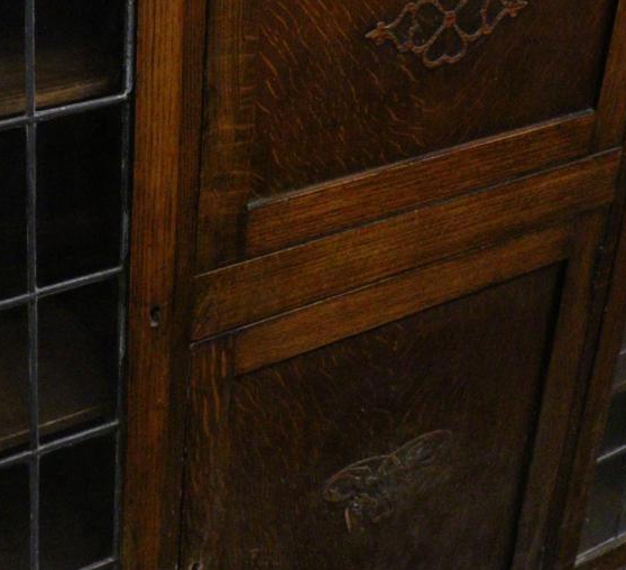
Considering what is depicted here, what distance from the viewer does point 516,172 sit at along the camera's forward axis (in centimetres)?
168

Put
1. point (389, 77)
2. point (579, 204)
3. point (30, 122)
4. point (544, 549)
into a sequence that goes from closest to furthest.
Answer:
point (30, 122) → point (389, 77) → point (579, 204) → point (544, 549)

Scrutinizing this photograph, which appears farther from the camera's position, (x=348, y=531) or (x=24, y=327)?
(x=348, y=531)

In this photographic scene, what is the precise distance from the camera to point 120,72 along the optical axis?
1.29 meters

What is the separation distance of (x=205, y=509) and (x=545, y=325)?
520 mm

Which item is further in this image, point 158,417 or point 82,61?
point 158,417

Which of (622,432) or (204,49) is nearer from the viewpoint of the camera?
(204,49)

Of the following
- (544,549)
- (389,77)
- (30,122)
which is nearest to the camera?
(30,122)

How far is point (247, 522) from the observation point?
169 cm

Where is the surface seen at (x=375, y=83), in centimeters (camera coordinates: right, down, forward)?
(6, -21, 148)

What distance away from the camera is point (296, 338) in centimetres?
159

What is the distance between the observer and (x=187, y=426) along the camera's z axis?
1549mm

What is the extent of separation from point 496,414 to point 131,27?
0.84 m

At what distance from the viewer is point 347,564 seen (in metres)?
1.85

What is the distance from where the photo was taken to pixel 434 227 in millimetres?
1635

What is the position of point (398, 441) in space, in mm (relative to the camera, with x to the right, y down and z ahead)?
(103, 188, 1792)

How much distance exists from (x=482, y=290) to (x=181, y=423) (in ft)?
1.40

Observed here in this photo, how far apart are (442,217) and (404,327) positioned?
14cm

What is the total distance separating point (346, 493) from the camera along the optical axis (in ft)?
5.82

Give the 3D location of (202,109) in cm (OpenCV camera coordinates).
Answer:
(-10, -16, 135)

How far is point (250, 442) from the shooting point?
5.35 ft

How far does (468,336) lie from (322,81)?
0.47 metres

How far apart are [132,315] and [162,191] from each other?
0.14 meters
